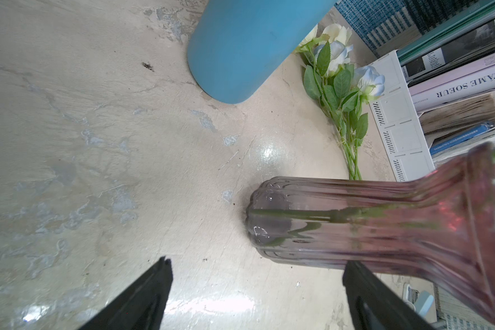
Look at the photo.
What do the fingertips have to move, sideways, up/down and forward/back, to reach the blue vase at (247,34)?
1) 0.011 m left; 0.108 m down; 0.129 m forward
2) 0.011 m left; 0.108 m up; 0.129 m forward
2
